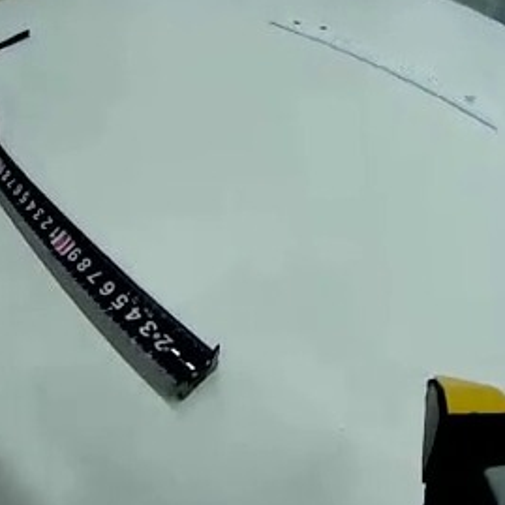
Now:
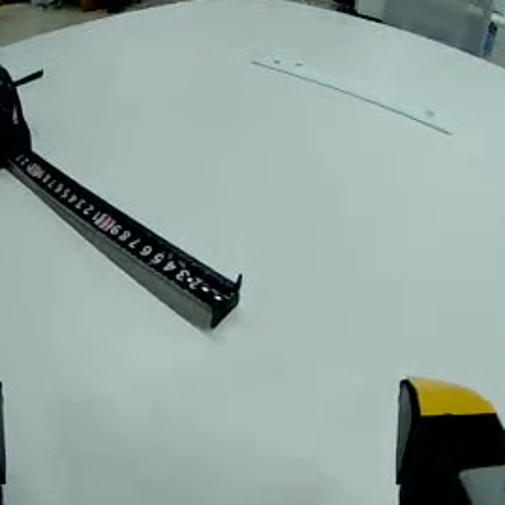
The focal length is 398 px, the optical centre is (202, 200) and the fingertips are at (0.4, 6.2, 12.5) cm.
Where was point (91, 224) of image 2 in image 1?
[46, 244]
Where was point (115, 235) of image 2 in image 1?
[72, 263]
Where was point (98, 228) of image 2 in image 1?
[54, 250]
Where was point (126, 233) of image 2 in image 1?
[86, 262]
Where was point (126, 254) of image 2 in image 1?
[83, 290]
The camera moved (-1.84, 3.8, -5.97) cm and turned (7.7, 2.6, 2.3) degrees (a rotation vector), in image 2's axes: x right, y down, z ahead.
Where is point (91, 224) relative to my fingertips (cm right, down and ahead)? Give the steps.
Match in image 1: (46, 244)
Lens distortion: small
Without the rotation = (46, 244) rotated by (-7.7, -2.6, -2.3) degrees = (23, 308)
Parallax in y = 308 − 224 = 84 px
Pixels from centre = 308 − 200 = 108 px
Depth = (focal length × move down − pixels from centre × move ahead) ÷ parallax = (398 × 3.8 − 108 × (-5.97)) ÷ 84 = (1512.4 − (-644.76)) ÷ 84 = 2157.16 ÷ 84 = 25.7 cm
Right of the camera ≈ -7.4 cm
Down from the camera ≈ 1.6 cm
Offset = (right, down, depth) − fingertips = (-7.4, 1.6, 25.7) − (0.4, 6.2, 12.5) = (-7.8, -4.6, 13.2) cm
Would the fingertips close on that exact spot? no
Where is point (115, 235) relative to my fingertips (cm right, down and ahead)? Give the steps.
Match in image 1: (72, 263)
Lens distortion: small
Without the rotation = (72, 263) rotated by (-7.7, -2.6, -2.3) degrees = (51, 327)
Parallax in y = 327 − 235 = 92 px
Pixels from centre = 327 − 200 = 127 px
Depth = (focal length × move down − pixels from centre × move ahead) ÷ parallax = (398 × 3.8 − 127 × (-5.97)) ÷ 92 = (1512.4 − (-758.19)) ÷ 92 = 2270.59 ÷ 92 = 24.7 cm
Right of the camera ≈ -5.5 cm
Down from the camera ≈ 2.3 cm
Offset = (right, down, depth) − fingertips = (-5.5, 2.3, 24.7) − (0.4, 6.2, 12.5) = (-5.9, -3.9, 12.2) cm
Would the fingertips close on that exact spot? no
